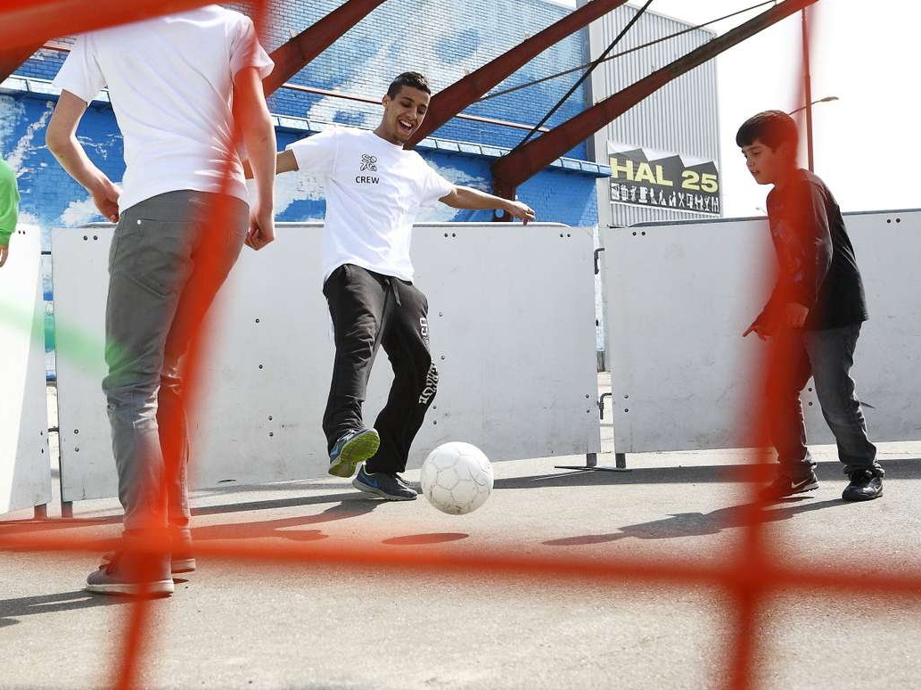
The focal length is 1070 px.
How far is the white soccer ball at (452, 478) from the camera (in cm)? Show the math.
Edge pixels: (420, 478), (494, 478)
Physical size: about 20.8 cm
Apparent size = 494 - 420 = 74 px
Depth = focal length * physical size / apparent size = 1070 * 20.8 / 74 = 300.8 cm
